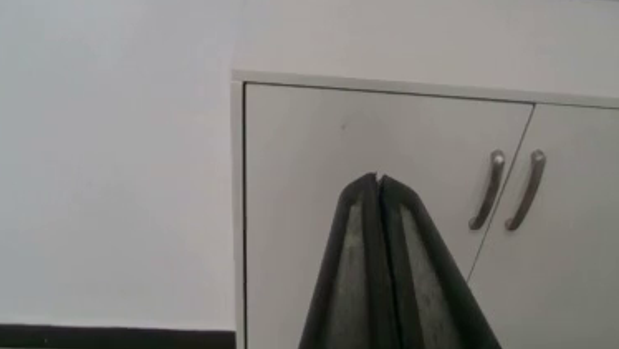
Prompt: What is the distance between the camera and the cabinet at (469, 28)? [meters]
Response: 0.525 metres

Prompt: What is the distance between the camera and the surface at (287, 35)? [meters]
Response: 0.467 metres

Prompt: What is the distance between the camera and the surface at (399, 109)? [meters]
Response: 0.430 metres

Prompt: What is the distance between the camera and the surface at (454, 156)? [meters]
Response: 0.460 metres

